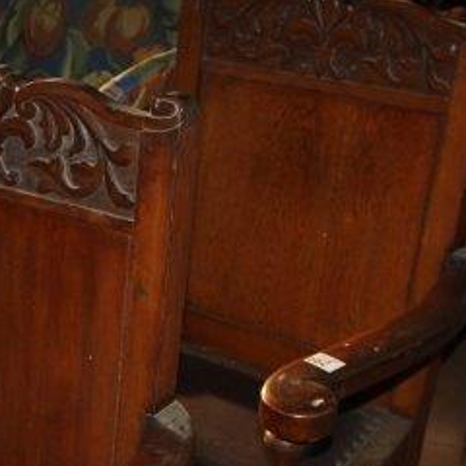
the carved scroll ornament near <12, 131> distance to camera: 2.0m.
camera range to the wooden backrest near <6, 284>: 2.0m.
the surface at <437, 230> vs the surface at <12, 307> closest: The surface at <12, 307>.
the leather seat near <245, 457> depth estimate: 2.4m.
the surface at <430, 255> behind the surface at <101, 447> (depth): 0.4m.
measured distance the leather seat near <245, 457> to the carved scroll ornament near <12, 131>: 0.7m.
